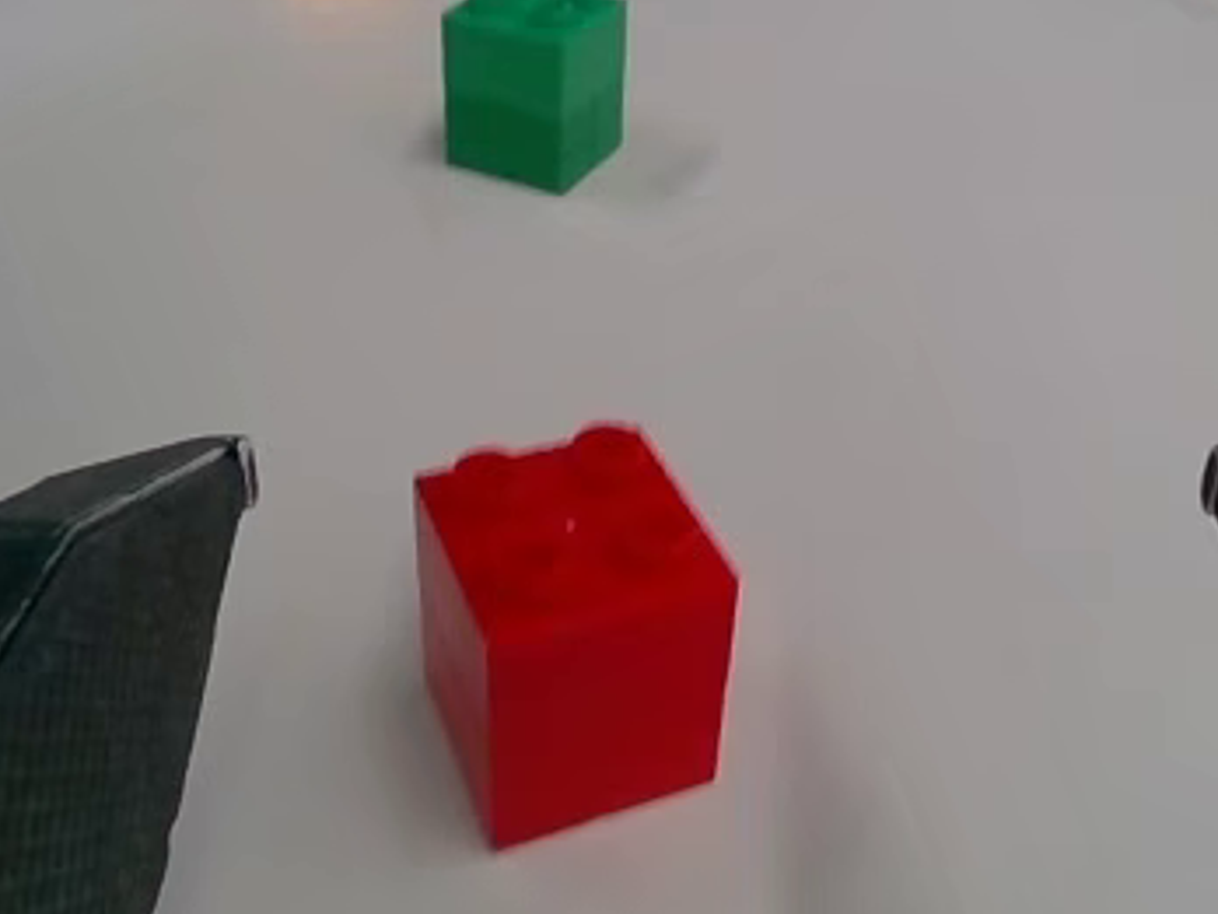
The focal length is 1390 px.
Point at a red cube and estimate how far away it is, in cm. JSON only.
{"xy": [572, 628], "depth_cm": 15.1}
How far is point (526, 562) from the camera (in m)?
0.16
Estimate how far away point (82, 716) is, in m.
0.07
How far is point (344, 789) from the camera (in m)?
0.18
